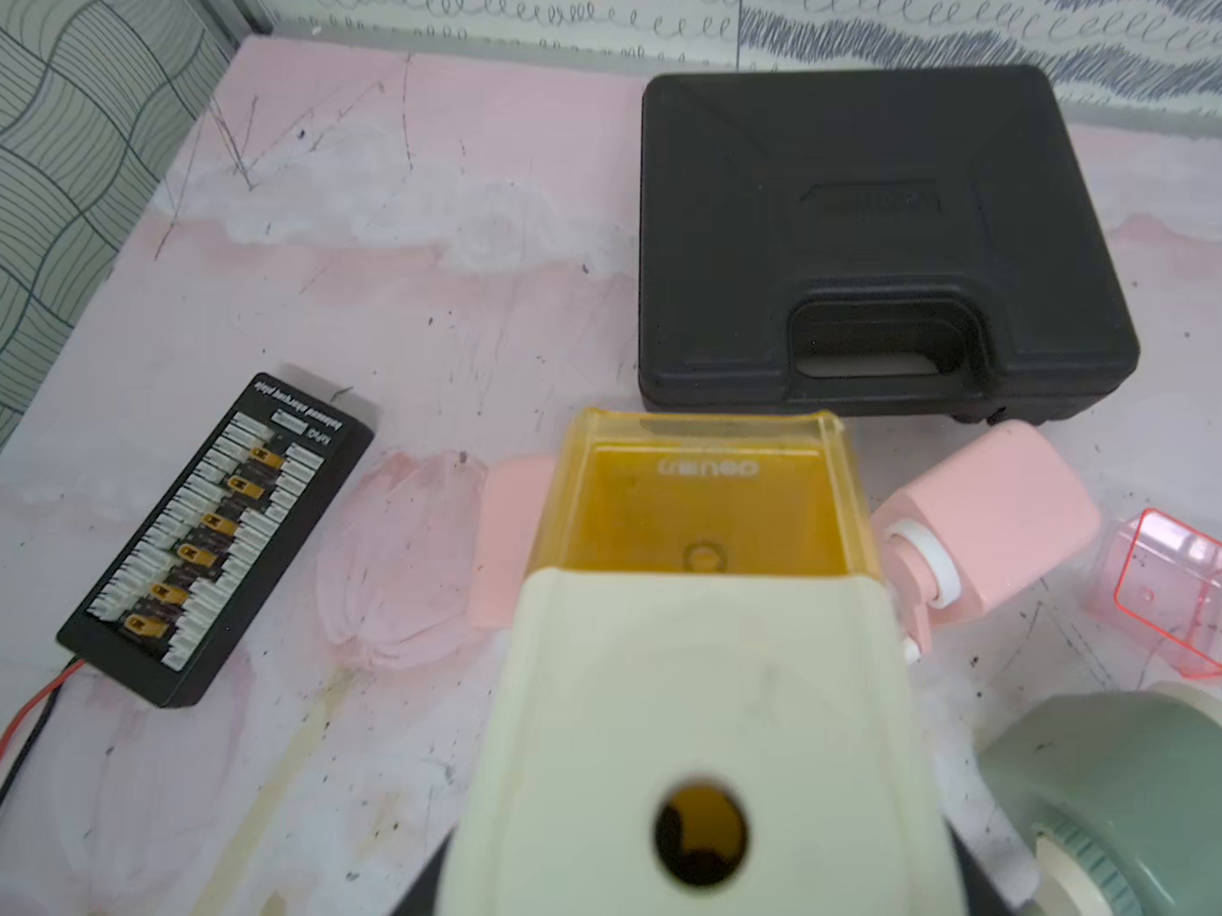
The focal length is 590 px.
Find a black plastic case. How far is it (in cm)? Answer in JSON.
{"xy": [872, 231], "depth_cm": 29.1}
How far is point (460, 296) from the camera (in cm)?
35.8
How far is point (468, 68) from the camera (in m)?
0.428
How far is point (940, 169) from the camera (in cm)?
30.4
